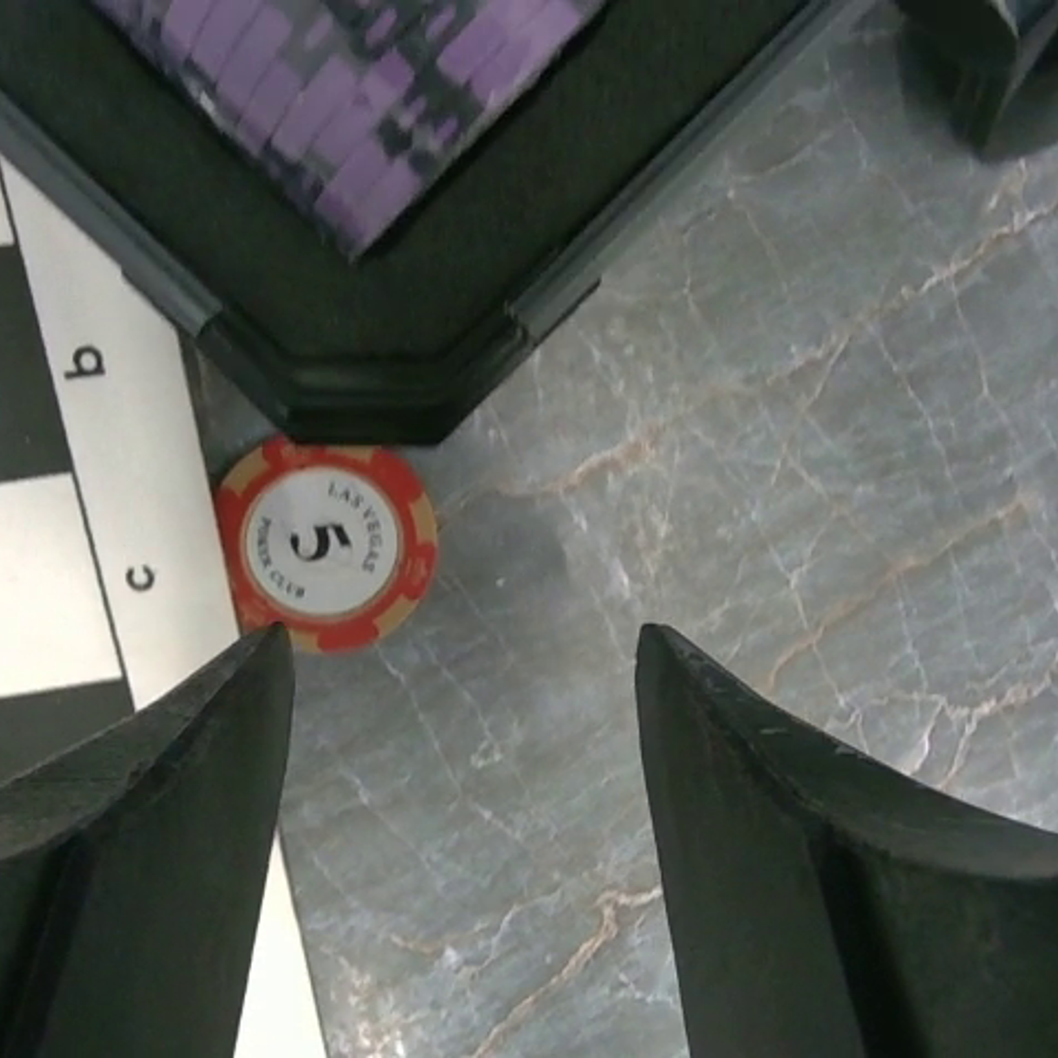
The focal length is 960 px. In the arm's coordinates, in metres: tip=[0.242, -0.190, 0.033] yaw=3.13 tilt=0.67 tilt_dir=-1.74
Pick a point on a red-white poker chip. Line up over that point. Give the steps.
Red-white poker chip: at (327, 543)
Spot straight below the gripper: (447, 604)
Gap right in the picture: about -0.021 m
Gap up in the picture: about 0.013 m
Picture right, in the arm's axes = (cos(yaw), sin(yaw)) = (cos(3.13), sin(3.13)) = (-1.000, 0.012)
Picture up, in the arm's axes = (-sin(yaw), cos(yaw)) = (-0.012, -1.000)
Move = gap right * picture right + gap up * picture up = -0.021 * (-1.000, 0.012) + 0.013 * (-0.012, -1.000) = (0.021, -0.013) m
New position = tip + move = (0.242, -0.190) + (0.021, -0.013) = (0.263, -0.203) m
Length of the move = sqrt(0.021^2 + (-0.013)^2) = 0.025 m
Lined up before the move (within 0.02 m)? 0.025 >= 0.02, so no
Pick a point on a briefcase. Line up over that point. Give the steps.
Briefcase: at (375, 364)
Spot straight below the gripper: (447, 604)
Gap right in the picture: about -0.014 m
Gap up in the picture: about 0.046 m
Picture right, in the arm's axes = (cos(yaw), sin(yaw)) = (cos(3.13), sin(3.13)) = (-1.000, 0.012)
Picture up, in the arm's axes = (-sin(yaw), cos(yaw)) = (-0.012, -1.000)
Move = gap right * picture right + gap up * picture up = -0.014 * (-1.000, 0.012) + 0.046 * (-0.012, -1.000) = (0.013, -0.046) m
New position = tip + move = (0.242, -0.190) + (0.013, -0.046) = (0.255, -0.236) m
Length of the move = sqrt(0.013^2 + (-0.046)^2) = 0.048 m
Lined up before the move (within 0.02 m)? 0.048 >= 0.02, so no
